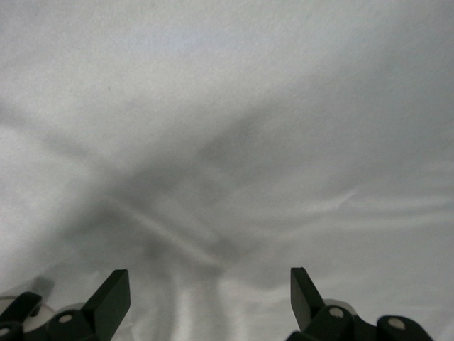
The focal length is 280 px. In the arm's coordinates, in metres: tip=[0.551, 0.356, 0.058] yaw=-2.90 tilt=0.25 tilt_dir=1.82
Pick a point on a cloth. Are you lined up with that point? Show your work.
Cloth: at (206, 147)
Going straight down, the gripper lands at: (214, 221)
Offset right in the picture ≈ -0.005 m
Offset up in the picture ≈ 0.061 m
Picture right, in the arm's axes = (cos(yaw), sin(yaw)) = (cos(-2.90), sin(-2.90)) = (-0.971, -0.239)
Picture up, in the arm's axes = (-sin(yaw), cos(yaw)) = (0.239, -0.971)
Move = offset right × picture right + offset up × picture up = -0.005 × (-0.971, -0.239) + 0.061 × (0.239, -0.971) = (0.019, -0.058) m
Goal = tip + move = (0.551, 0.356) + (0.019, -0.058) = (0.570, 0.298) m
Distance to move = √(0.019² + (-0.058)²) = 0.061 m
Lined up (within 0.02 m)? 0.061 ≥ 0.02, so no
